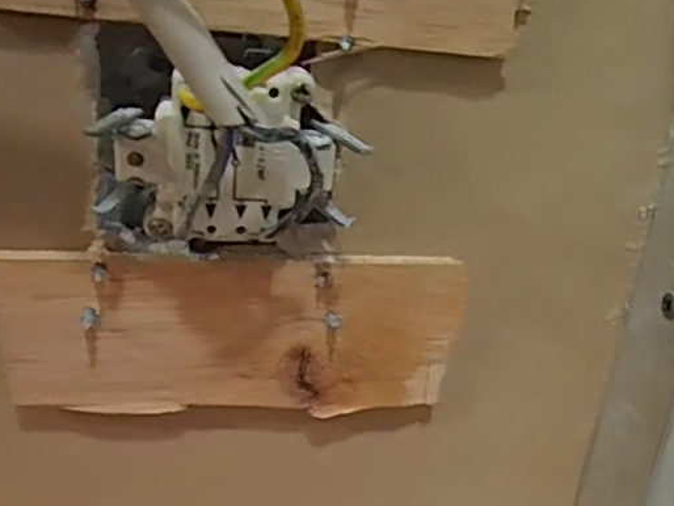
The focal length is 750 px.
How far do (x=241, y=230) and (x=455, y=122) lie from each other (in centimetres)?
6.2

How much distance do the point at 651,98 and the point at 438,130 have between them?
6.0 centimetres

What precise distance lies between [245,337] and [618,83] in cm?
12.1

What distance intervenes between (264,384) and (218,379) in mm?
13

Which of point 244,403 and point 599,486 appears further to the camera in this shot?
point 599,486

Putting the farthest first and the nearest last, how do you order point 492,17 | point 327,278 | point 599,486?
point 599,486 > point 327,278 > point 492,17

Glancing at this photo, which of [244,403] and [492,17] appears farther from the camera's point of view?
[244,403]

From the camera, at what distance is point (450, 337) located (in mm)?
215

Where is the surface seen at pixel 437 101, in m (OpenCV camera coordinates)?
(0.026, -0.039, 0.191)

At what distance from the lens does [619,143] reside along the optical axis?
0.205 m

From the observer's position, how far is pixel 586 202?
21.1 cm

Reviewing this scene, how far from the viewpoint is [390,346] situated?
213mm

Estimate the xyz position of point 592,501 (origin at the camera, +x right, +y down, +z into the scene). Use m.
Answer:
(0.085, 0.083, 0.246)

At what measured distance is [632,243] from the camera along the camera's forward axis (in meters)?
0.217

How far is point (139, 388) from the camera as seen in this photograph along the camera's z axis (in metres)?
0.206

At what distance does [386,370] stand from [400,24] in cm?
9.6

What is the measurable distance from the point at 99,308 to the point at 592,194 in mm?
138

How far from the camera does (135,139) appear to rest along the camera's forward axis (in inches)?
6.68

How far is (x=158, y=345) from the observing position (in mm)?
202

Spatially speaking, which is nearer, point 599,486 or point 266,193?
point 266,193

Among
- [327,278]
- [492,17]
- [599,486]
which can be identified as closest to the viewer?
[492,17]

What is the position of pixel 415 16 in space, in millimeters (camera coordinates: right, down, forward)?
(18, -55, 176)

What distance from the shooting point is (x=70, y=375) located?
201 mm
